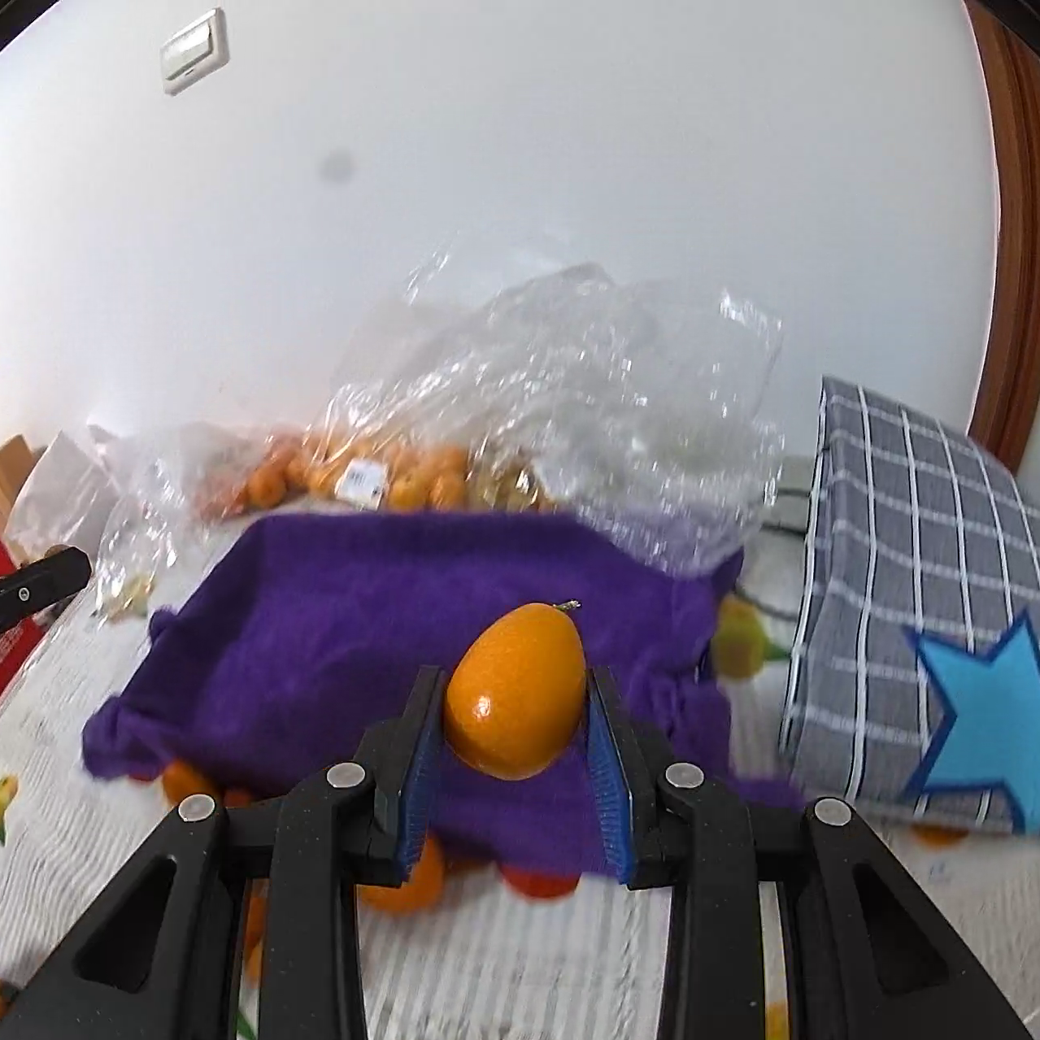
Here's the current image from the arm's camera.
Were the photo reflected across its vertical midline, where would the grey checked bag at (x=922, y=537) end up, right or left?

Left

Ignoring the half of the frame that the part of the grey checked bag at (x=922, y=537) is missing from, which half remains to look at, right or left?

Right

